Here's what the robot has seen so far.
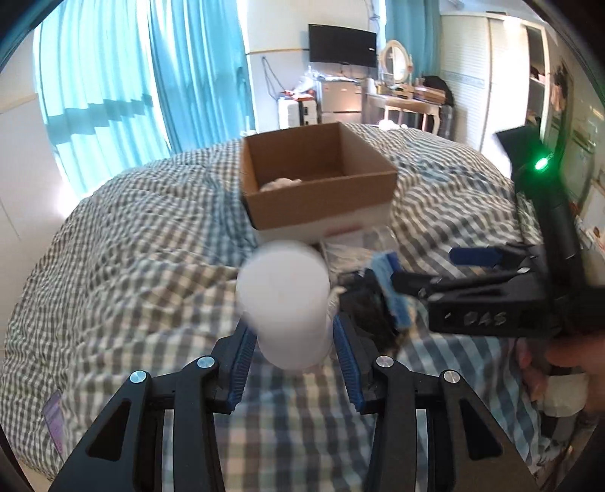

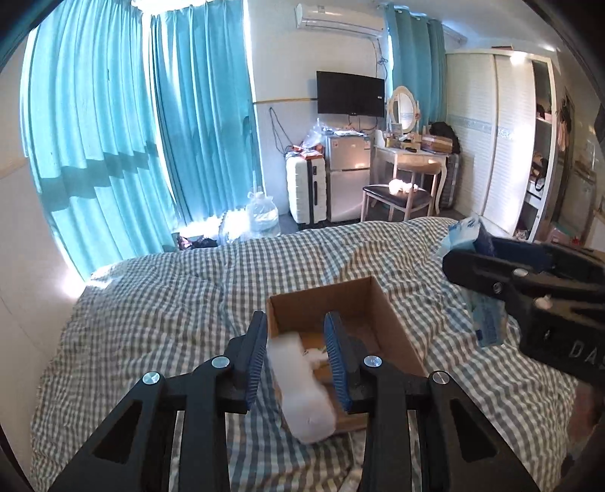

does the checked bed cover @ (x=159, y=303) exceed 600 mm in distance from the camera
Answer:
no
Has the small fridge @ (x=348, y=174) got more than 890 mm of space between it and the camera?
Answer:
yes
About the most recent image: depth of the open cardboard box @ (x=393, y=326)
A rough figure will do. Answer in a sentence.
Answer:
That's 318 mm.
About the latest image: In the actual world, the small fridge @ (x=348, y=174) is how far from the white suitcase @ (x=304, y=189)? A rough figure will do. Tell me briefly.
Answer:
About 422 mm apart.
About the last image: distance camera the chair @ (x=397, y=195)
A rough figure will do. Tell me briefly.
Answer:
Somewhere near 1586 mm.
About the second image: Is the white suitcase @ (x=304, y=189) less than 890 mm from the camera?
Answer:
no
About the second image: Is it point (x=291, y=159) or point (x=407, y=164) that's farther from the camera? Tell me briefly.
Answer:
Farther: point (x=291, y=159)
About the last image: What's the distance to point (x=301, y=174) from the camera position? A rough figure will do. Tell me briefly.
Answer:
Roughly 1802 mm.
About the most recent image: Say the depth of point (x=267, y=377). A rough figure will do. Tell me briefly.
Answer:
About 365 mm from the camera.
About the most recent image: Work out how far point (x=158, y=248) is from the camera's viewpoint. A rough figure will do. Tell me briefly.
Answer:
About 1558 mm.
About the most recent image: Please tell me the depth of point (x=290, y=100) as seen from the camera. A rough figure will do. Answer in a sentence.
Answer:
Point (x=290, y=100) sits about 1778 mm away.
